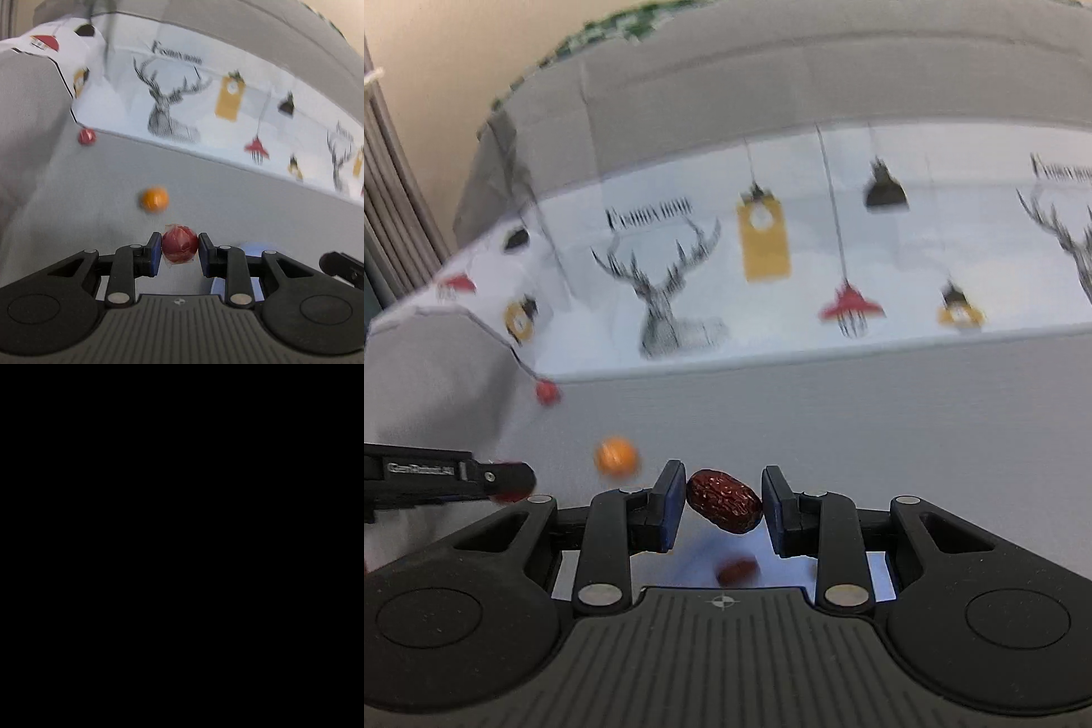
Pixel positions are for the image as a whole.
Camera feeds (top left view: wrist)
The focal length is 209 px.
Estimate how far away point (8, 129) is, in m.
0.17
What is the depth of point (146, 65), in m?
0.42
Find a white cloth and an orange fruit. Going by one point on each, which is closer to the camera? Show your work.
White cloth: pixel (187, 101), depth ≈ 46.8 cm
Orange fruit: pixel (154, 199), depth ≈ 30.2 cm
Compare the depths: 30.2 < 46.8
Closer: orange fruit
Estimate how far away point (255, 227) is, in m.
0.37
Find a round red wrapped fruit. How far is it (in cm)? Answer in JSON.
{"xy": [180, 244], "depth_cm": 13.7}
